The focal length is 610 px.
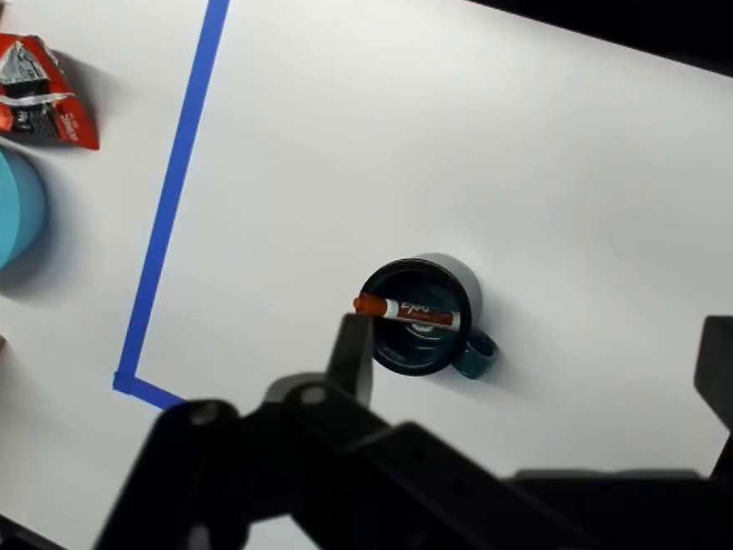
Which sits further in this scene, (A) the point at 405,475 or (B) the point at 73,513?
(B) the point at 73,513

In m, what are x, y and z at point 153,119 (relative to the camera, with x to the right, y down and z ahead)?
(-0.230, -0.170, 0.683)

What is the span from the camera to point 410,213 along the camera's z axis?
60.4 cm

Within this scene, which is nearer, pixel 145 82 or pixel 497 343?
pixel 497 343

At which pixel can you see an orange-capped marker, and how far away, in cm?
[421,312], 54.3 cm

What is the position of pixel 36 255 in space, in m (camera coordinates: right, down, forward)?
(-0.392, -0.023, 0.764)

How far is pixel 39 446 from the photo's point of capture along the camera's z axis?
810 millimetres

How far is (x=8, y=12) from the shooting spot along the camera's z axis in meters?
0.721

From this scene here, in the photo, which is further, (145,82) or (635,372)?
(145,82)

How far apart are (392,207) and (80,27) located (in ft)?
1.328

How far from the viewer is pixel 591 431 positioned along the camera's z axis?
0.577 m

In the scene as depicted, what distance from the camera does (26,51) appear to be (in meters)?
0.658

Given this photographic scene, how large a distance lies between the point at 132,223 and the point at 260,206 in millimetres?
162

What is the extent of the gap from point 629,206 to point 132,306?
55.2cm

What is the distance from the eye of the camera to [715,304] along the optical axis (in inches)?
20.60

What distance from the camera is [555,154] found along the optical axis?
1.801 ft

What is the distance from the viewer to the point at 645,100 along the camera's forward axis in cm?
51.7

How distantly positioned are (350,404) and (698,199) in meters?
0.506
